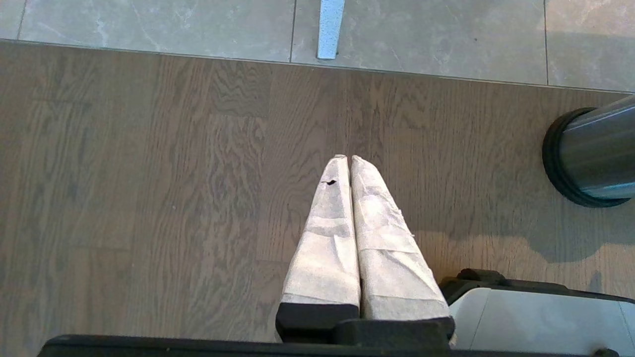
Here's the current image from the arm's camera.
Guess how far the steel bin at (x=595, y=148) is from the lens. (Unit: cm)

63.0

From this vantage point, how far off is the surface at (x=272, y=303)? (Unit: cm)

66.4

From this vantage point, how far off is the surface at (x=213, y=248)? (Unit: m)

0.678

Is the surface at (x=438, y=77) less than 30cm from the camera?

No.

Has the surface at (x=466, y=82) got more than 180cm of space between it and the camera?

No.

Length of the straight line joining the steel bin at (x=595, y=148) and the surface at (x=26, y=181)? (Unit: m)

1.174

